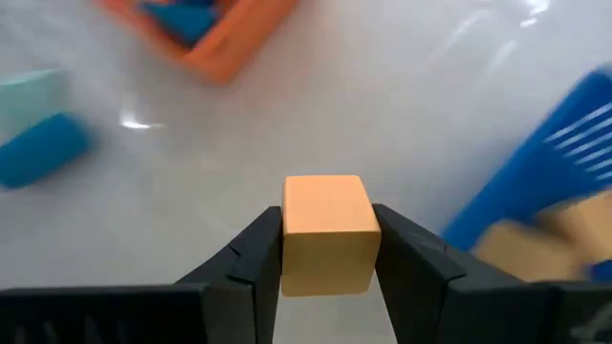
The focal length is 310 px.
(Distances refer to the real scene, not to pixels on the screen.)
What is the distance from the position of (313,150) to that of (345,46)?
0.084 meters

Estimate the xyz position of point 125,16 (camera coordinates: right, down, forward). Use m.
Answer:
(-0.114, -0.098, 0.197)

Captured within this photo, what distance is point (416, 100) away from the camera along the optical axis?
0.218m

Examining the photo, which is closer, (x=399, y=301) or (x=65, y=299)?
(x=65, y=299)

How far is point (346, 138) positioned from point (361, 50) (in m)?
0.070

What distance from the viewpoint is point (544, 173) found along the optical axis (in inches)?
6.17

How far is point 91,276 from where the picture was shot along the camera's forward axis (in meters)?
0.216

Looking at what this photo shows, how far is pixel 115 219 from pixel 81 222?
2.7 cm

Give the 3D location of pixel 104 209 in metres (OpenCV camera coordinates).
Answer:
(-0.146, 0.029, 0.226)

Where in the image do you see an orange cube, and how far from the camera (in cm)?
(327, 232), 9.2 cm

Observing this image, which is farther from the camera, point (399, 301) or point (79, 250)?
point (79, 250)

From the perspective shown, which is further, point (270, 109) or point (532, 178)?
point (270, 109)

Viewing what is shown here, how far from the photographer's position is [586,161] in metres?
0.161

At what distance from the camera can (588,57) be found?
210mm

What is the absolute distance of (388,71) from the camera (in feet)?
0.740

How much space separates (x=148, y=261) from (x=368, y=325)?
0.498ft

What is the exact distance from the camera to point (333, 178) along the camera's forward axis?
0.119 m

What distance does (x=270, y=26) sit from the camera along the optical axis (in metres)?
0.217
